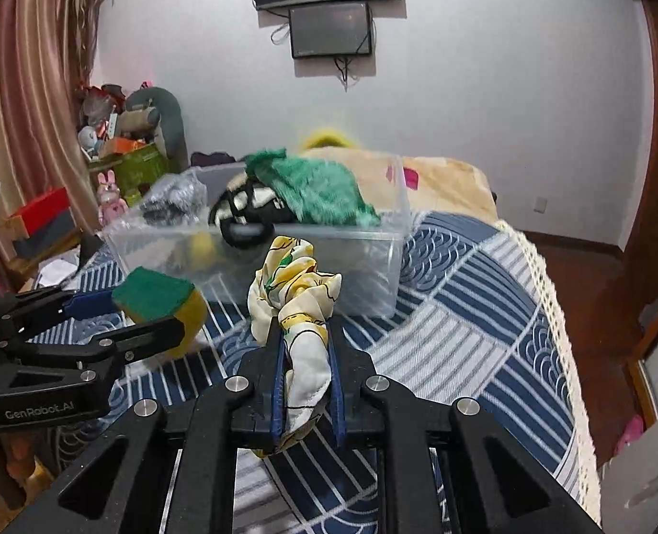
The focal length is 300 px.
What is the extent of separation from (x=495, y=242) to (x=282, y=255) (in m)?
0.212

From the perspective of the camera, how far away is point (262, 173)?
208mm

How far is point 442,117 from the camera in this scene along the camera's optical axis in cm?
128.0

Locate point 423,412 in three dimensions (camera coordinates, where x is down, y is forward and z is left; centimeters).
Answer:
(3.9, 7.1, -2.6)

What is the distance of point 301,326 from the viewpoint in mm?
101

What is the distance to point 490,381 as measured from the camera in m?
0.144

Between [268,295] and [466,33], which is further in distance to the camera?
[466,33]

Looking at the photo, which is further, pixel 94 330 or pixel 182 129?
pixel 182 129

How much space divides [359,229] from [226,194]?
0.506ft

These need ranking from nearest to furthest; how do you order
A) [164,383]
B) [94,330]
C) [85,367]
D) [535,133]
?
[85,367], [164,383], [94,330], [535,133]

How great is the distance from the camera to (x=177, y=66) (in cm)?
130.1

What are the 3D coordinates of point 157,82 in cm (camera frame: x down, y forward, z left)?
(-116.6, 136.2, 105.2)

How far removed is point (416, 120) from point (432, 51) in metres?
0.383

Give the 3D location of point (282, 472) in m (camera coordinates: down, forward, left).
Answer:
(0.104, 0.122, 0.021)

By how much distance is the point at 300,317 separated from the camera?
0.104 metres

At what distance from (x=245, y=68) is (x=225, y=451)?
171.2 centimetres

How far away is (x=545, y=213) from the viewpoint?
1419 millimetres

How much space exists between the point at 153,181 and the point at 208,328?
1.612 m

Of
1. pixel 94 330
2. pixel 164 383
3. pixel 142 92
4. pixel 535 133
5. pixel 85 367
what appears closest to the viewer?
pixel 85 367

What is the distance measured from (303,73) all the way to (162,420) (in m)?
1.593

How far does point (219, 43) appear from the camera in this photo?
1.207 m

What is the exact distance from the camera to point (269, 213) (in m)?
0.193

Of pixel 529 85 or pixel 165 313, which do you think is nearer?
pixel 165 313
